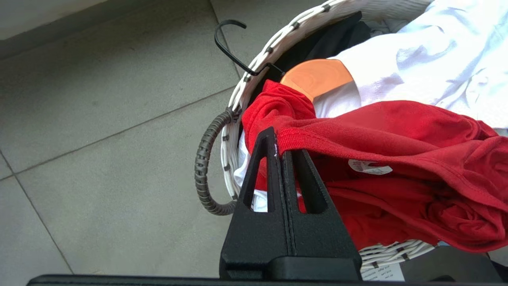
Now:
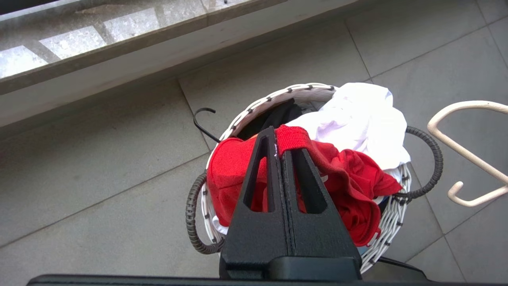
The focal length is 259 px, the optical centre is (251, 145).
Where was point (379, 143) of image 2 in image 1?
[488, 88]
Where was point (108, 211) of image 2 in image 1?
[130, 142]
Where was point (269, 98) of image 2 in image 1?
[326, 7]
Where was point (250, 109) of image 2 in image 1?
[296, 23]
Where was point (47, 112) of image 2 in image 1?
[52, 23]
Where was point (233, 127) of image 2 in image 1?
[269, 49]
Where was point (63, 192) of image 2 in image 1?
[83, 118]
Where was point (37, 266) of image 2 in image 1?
[67, 189]
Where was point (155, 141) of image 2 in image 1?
[179, 67]
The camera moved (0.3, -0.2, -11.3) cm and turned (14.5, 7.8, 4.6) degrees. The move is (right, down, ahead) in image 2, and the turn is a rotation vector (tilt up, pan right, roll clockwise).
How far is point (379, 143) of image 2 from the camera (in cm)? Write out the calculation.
Same point in image 1: (488, 88)
Lens distortion: small
Corrected for the turn = (488, 88) rotated by (-14.5, -7.8, -4.6) degrees = (423, 142)
Disparity in x = 423 - 379 = 44 px
Pixels from centre = 423 - 251 = 172 px
Depth = (focal length × move right - pixels from centre × move ahead) / disparity = (259 × 0.3 - 172 × (-11.3)) / 44 = (77.7 - (-1943.6)) / 44 = 2021.3 / 44 = 45.9 cm
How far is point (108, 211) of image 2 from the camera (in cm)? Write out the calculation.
Same point in image 1: (130, 142)
Lens distortion: small
Corrected for the turn = (130, 142) rotated by (-14.5, -7.8, -4.6) degrees = (81, 224)
Disparity in x = 81 - 108 = -27 px
Pixels from centre = 81 - 251 = -170 px
Depth = (focal length × move right - pixels from centre × move ahead) / disparity = (259 × 0.3 - (-170) × (-11.3)) / (-27) = (77.7 - 1921) / (-27) = -1843.3 / (-27) = 68.3 cm
